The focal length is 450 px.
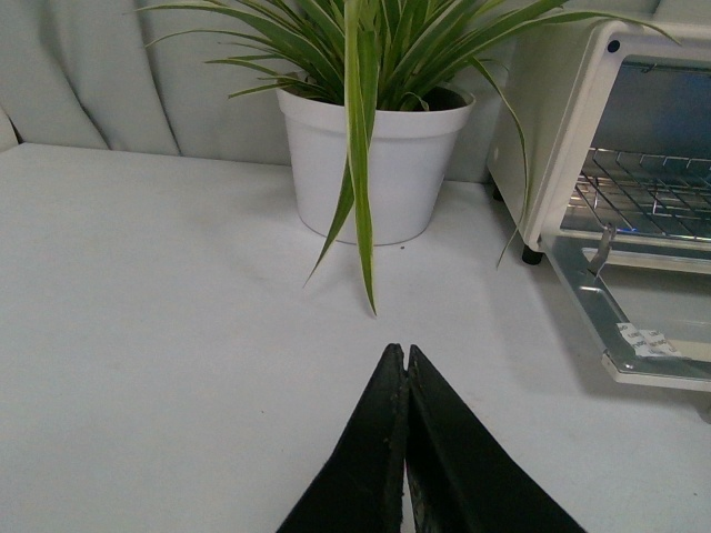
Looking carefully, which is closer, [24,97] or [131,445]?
[131,445]

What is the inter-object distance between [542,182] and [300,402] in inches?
9.99

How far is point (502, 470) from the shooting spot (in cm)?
6.4

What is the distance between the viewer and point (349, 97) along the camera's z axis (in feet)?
0.927

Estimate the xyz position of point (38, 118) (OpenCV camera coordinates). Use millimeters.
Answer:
(-404, -198, 561)

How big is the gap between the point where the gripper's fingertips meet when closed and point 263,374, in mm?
199

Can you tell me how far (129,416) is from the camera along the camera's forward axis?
25.0 cm

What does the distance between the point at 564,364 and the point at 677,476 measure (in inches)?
3.44

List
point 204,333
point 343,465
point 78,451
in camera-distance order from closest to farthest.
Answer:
point 343,465 → point 78,451 → point 204,333

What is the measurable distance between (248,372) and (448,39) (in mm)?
305

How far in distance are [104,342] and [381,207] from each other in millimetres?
240

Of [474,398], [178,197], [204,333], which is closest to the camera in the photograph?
[474,398]

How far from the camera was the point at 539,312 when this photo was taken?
35.6cm

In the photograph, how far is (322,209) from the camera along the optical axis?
1.357 feet

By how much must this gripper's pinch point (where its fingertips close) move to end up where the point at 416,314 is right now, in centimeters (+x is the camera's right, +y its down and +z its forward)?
(3.7, 1.4, 24.2)

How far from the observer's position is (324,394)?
0.894ft

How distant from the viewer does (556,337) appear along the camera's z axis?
1.091 ft

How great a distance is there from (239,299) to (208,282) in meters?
0.036

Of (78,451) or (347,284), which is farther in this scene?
(347,284)

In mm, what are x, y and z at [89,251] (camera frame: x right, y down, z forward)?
(-234, -19, 388)

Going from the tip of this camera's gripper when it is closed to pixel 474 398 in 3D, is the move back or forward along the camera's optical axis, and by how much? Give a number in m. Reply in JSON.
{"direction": "forward", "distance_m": 0.177}

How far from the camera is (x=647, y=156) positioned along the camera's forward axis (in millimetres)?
491

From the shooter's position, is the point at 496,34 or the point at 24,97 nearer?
the point at 496,34

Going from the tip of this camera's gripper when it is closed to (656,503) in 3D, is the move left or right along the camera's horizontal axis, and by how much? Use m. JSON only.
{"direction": "right", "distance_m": 0.146}

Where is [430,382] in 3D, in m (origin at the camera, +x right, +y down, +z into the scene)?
(0.014, 0.021, 0.083)

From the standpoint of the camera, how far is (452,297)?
36.7 centimetres

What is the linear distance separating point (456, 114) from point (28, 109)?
0.537 meters
